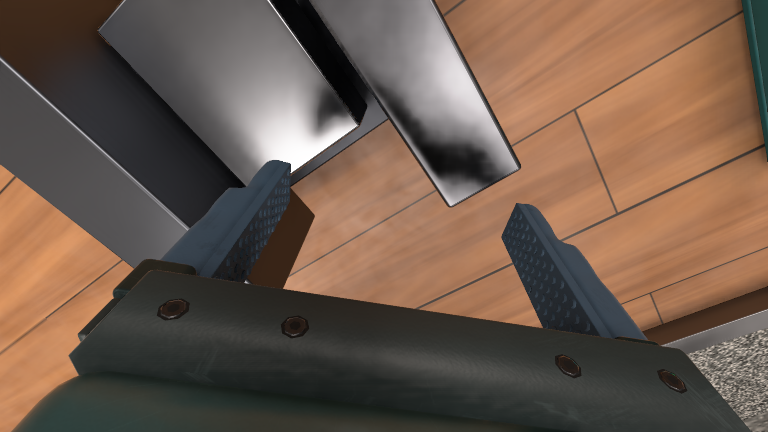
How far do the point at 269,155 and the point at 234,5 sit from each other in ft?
0.24

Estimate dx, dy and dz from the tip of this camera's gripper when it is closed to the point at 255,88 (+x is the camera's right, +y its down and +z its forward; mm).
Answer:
(-74, -59, 18)

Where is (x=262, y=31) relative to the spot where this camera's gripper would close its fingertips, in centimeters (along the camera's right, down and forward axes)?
(-6.6, -8.1, 0.6)

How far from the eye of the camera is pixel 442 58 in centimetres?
11.8

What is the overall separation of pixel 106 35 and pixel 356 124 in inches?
5.00

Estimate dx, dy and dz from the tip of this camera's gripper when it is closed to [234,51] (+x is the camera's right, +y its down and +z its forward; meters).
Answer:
(-0.081, -0.074, 0.010)

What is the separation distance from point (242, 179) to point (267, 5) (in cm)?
9.2

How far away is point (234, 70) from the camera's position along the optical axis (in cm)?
16.7

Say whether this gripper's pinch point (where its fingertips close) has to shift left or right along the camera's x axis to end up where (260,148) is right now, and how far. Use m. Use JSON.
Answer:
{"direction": "left", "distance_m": 0.077}

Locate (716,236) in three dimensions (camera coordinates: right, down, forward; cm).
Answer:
(33.1, 2.0, 33.1)

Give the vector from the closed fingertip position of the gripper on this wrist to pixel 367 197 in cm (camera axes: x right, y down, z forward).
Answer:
(-2.4, -1.1, 17.1)

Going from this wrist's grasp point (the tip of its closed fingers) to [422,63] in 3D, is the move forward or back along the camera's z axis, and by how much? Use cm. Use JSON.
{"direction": "back", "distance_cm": 3.3}

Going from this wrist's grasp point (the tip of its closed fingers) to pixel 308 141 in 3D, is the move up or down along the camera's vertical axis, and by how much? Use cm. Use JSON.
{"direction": "up", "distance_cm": 3.5}

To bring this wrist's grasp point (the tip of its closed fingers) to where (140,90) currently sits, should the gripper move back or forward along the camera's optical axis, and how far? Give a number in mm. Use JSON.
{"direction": "forward", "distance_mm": 22}

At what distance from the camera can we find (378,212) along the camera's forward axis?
1.086 feet

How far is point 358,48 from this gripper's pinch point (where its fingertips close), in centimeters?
6.5

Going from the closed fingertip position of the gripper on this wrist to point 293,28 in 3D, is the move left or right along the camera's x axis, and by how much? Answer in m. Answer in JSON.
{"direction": "left", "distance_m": 0.052}

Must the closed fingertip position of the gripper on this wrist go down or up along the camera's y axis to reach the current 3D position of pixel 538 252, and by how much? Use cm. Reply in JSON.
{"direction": "down", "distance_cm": 2.0}

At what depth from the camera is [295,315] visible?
6.0cm

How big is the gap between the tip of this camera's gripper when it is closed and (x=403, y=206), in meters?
0.17
